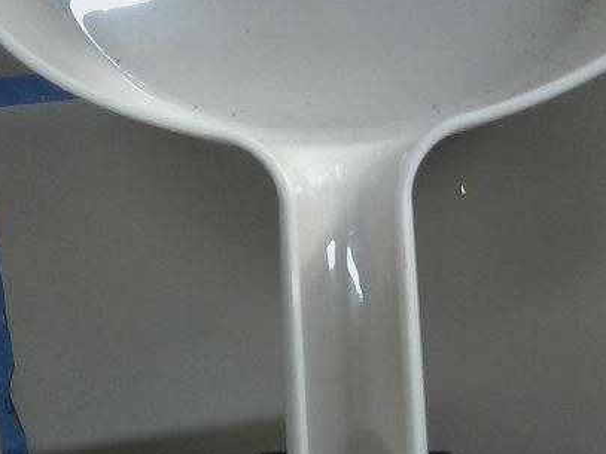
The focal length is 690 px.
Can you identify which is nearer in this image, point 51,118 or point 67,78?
point 67,78

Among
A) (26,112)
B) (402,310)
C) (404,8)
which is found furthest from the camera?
(26,112)

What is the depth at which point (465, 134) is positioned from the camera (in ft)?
0.818

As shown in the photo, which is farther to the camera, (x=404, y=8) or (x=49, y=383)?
(x=49, y=383)

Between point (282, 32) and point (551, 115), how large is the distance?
0.102 meters

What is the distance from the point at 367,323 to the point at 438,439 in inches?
5.22

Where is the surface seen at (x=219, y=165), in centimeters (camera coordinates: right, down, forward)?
(-3.0, -2.2, 25.1)

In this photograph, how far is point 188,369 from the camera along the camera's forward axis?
258 millimetres

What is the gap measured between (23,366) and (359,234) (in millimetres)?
167

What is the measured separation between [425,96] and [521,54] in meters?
0.031

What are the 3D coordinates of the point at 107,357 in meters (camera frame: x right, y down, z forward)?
(-0.073, 0.049, 0.258)

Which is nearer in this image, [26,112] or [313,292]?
[313,292]

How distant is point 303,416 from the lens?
0.140 metres

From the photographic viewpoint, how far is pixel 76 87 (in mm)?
162

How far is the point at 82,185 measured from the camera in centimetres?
25.2

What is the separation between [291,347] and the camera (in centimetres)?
14.5

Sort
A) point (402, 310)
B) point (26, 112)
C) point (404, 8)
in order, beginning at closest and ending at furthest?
point (402, 310) < point (404, 8) < point (26, 112)

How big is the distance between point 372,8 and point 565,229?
4.22 inches

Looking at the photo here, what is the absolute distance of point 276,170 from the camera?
15.0 cm

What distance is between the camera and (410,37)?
215 mm

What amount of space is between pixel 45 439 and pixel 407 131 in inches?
7.53

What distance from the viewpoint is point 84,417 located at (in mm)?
261

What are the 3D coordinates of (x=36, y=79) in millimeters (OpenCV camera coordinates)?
(-95, -53, 249)
